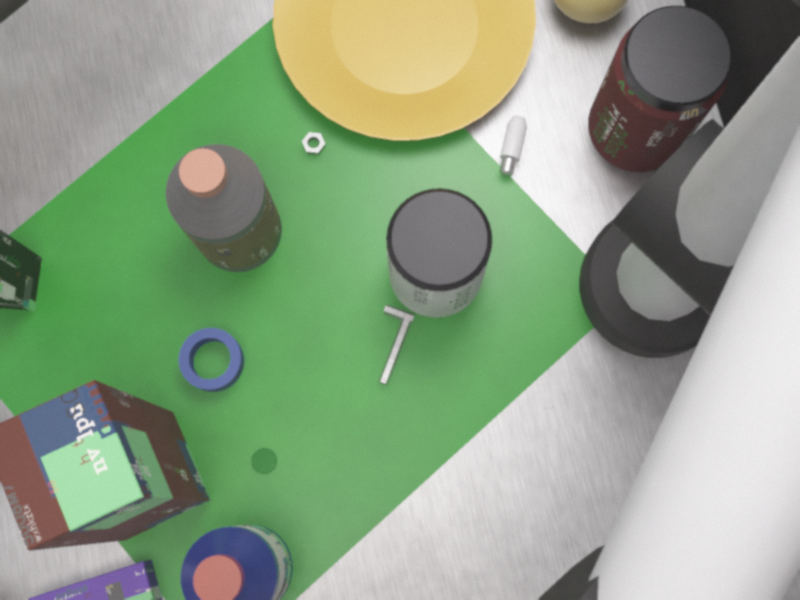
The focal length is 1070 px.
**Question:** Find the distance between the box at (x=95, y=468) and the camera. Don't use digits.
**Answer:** Sixty-one centimetres

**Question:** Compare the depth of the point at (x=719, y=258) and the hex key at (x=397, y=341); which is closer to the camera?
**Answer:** The point at (x=719, y=258)

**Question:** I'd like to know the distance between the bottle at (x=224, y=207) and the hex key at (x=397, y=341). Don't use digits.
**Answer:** Eighteen centimetres

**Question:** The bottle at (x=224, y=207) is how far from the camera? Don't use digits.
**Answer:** Seventy-three centimetres

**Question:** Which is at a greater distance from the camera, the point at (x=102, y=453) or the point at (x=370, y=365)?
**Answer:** The point at (x=370, y=365)

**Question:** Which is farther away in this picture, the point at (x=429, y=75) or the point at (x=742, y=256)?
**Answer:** The point at (x=429, y=75)

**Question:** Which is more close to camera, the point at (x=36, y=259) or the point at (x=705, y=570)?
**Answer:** The point at (x=705, y=570)

